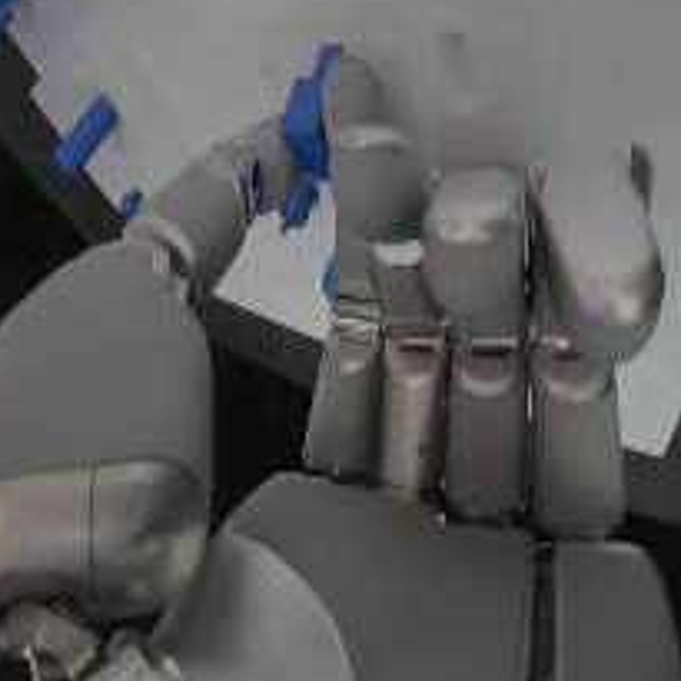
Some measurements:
**What distance is point (250, 340) from the camera at? In cm, please. Reply in plain English.**
48.8 cm or so.

**How far away does point (529, 8) sit from the point where this was shot? In cm, please. Reply in plain English.**
That's 8.2 cm.

**need distance point (8, 197) to point (632, 489)
In cm, please. Reply in plain English.**
Looks like 77.1 cm.

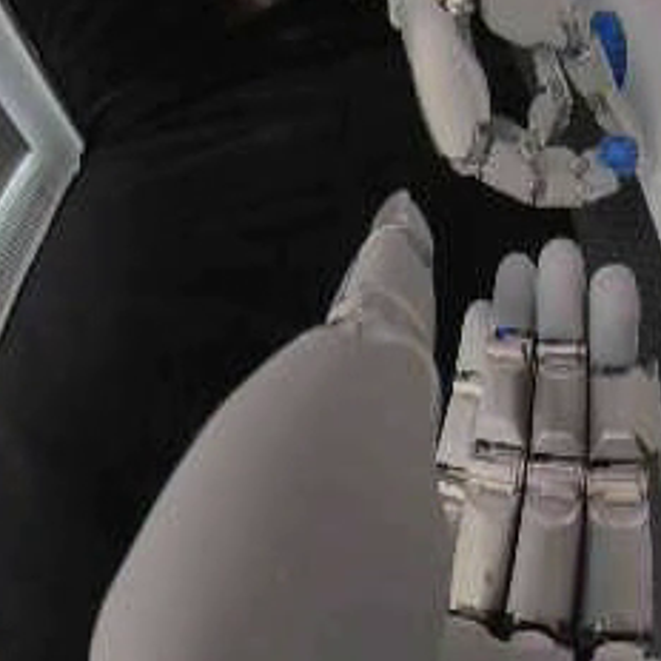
**What distance is point (659, 226) from the camera at? In cm, please. Reply in plain English.**
21.4 cm or so.

**How far away does point (306, 89) sit from the point where this was shot? In cm, please. Reply in plain English.**
That's 129.2 cm.

**need distance point (41, 445) to point (217, 27)
In cm, please. Reply in plain English.**
Looks like 129.8 cm.

